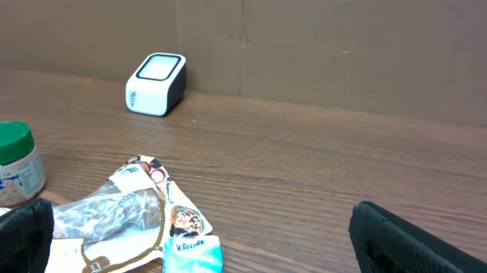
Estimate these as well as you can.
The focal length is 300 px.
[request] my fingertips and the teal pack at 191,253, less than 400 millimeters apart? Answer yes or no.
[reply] Yes.
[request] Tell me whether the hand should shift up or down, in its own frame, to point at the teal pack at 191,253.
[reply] Down.
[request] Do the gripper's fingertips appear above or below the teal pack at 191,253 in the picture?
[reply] Above.
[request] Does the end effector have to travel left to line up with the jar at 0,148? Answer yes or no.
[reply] Yes.
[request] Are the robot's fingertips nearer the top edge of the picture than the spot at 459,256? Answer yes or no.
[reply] Yes.
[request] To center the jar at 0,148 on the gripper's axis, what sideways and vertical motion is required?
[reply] Left 229 millimeters; down 107 millimeters.
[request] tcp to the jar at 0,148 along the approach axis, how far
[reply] 203 millimeters.
